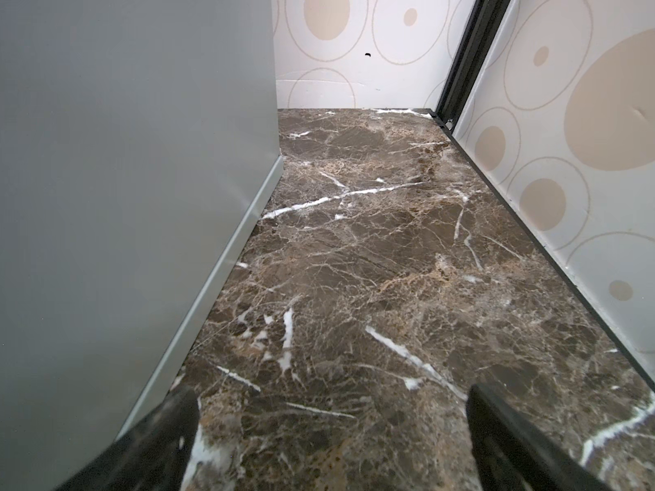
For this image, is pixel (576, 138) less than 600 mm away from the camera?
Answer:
yes
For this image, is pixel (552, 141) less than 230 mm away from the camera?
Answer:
no
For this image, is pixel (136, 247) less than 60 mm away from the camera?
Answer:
no
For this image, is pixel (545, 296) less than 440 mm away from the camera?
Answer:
yes
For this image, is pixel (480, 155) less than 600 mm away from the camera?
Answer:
yes
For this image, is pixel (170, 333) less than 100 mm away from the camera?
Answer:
no
